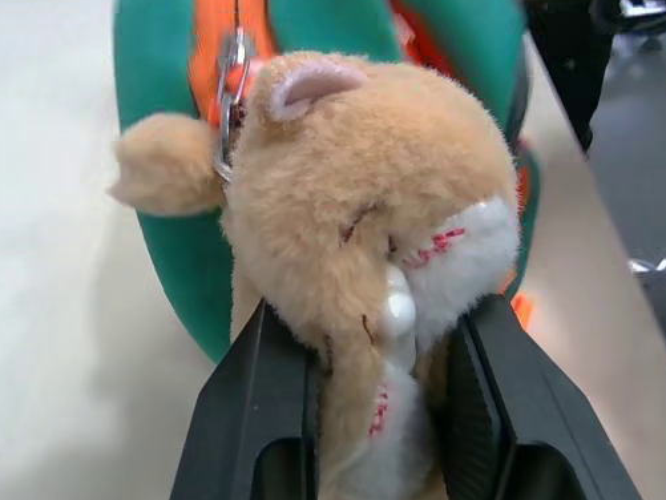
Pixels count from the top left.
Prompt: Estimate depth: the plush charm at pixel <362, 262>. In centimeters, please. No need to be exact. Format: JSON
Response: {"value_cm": 7}

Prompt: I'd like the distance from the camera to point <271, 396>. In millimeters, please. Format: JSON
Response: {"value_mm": 61}

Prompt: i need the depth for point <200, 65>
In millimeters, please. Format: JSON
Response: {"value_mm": 139}

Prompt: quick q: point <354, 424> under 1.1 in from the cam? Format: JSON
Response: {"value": false}

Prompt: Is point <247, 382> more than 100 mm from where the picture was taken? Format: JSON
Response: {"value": false}

